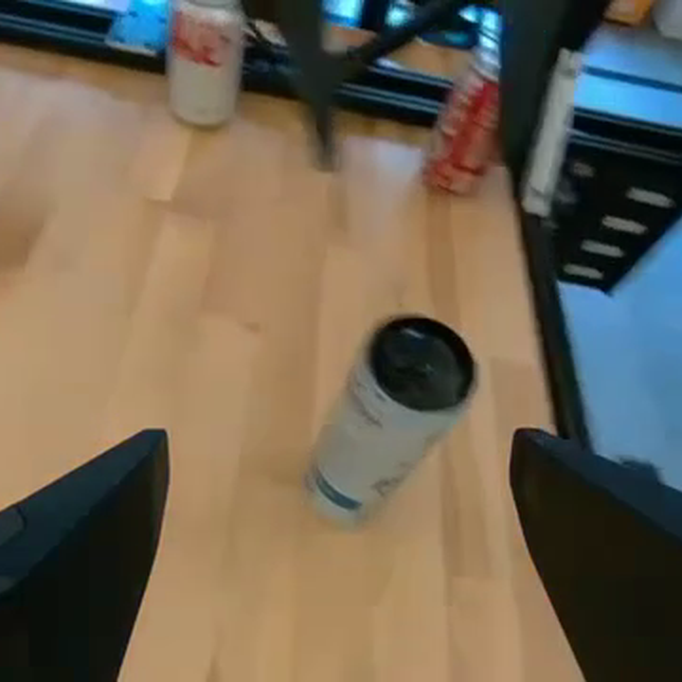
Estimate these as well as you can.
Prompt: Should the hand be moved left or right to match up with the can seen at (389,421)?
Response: right

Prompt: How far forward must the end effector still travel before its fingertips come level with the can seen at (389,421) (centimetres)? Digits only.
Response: 16.1

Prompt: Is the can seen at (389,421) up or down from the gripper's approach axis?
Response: down

